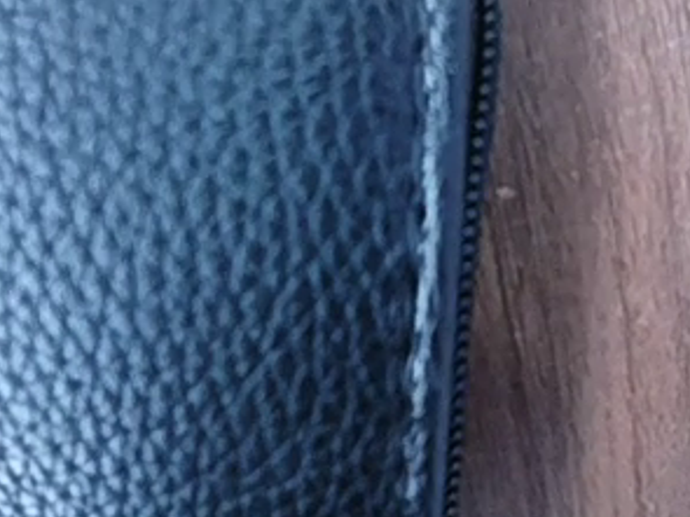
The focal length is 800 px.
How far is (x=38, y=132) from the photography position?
0.057 m

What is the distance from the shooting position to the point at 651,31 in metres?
0.086

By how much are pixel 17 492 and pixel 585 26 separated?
0.251ft

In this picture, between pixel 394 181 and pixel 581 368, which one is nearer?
pixel 394 181

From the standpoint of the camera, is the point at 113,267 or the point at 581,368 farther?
the point at 581,368

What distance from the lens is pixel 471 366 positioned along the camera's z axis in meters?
0.097

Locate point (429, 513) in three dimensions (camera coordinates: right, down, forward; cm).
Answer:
(0.7, 2.1, 6.4)

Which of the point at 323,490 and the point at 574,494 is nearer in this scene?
the point at 323,490

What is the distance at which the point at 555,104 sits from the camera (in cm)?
8.9

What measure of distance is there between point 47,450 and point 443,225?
0.036 metres

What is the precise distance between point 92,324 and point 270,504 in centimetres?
2.0

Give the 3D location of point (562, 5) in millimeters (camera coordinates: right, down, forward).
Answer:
(25, -29, 86)

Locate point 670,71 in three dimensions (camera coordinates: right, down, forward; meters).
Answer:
(0.039, -0.022, 0.088)

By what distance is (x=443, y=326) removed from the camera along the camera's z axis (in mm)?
62

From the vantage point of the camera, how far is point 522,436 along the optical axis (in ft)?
0.324

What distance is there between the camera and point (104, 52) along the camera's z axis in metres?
0.056

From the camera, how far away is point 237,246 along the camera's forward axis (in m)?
0.058

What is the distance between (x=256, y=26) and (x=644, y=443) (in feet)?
0.248

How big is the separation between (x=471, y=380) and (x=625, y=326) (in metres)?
0.021

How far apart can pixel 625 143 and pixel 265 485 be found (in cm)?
5.8

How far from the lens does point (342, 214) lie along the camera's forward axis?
0.192ft
